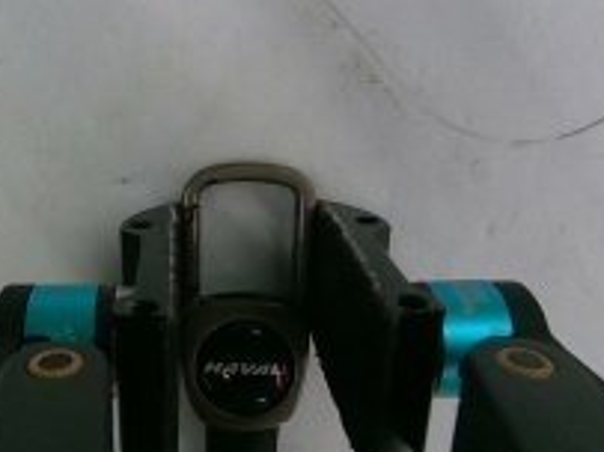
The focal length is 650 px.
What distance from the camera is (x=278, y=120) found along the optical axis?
10.5 centimetres

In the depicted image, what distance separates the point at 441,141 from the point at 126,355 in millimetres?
64

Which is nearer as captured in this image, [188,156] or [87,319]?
[87,319]

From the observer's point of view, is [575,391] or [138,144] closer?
[575,391]

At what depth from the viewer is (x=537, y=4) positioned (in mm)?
108

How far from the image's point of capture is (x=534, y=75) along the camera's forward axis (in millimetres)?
110

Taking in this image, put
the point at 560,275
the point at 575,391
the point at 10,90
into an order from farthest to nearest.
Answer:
the point at 560,275, the point at 10,90, the point at 575,391

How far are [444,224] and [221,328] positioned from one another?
4.5 cm

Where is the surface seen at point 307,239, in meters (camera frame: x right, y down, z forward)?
(0.001, 0.002, 0.100)

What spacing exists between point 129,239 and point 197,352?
0.018 meters

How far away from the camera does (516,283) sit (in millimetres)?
85

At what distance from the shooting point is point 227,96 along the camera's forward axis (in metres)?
0.103

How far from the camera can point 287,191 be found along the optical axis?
0.108 meters

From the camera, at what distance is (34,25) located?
0.314 feet

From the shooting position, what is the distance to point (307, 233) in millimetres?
103

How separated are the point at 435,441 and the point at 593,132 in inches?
2.18

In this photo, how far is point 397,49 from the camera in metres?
0.106

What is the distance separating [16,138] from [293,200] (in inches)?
1.82

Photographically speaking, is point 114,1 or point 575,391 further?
point 114,1

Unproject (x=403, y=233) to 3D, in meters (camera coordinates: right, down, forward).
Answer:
(0.016, 0.001, 0.111)

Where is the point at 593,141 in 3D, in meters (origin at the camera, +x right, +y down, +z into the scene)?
(0.046, -0.014, 0.114)

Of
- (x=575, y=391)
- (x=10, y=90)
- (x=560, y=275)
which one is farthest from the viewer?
(x=560, y=275)

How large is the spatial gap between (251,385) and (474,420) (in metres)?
0.032
